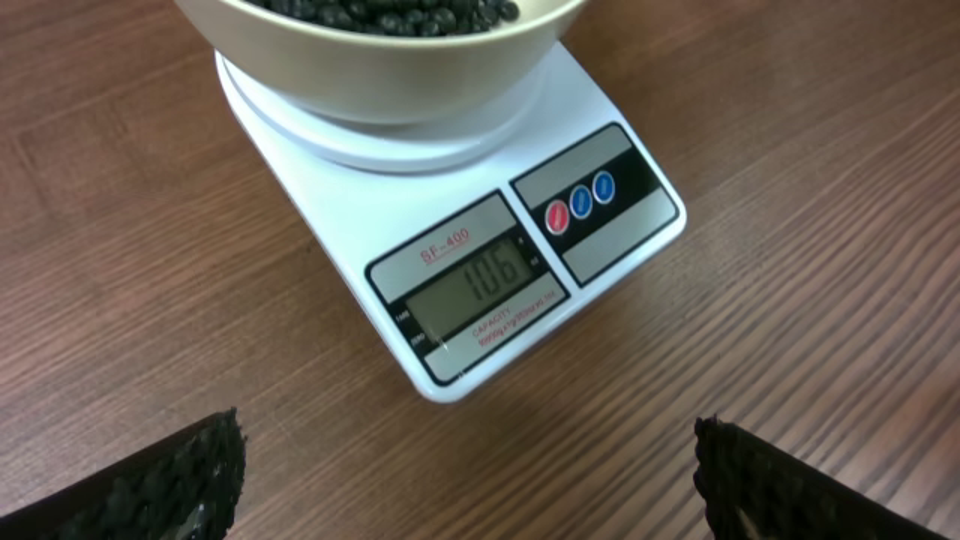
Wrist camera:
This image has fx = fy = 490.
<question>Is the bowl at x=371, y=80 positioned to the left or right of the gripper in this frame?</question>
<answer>Left</answer>
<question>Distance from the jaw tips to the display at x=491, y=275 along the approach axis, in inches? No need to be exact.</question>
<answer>4 in</answer>
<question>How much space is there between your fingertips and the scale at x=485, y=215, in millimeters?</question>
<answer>124 mm</answer>
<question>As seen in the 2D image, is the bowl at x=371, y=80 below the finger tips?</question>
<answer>No</answer>
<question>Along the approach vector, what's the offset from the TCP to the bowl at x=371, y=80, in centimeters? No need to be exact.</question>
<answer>8 cm</answer>
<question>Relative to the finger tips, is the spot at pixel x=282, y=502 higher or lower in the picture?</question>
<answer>Lower</answer>
